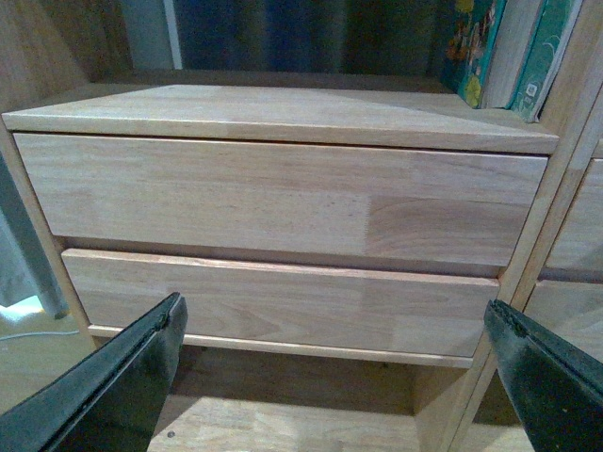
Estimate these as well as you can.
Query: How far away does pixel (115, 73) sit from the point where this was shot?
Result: Approximately 58.6 cm.
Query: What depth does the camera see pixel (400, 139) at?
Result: Approximately 35.9 cm.
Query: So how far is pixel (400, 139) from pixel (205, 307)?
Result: Approximately 32.6 cm.
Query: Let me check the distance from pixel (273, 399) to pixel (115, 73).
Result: Approximately 69.4 cm.
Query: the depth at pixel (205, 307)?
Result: Approximately 50.3 cm.
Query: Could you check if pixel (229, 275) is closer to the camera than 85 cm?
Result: Yep.
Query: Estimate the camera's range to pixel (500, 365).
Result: Approximately 9.4 cm.
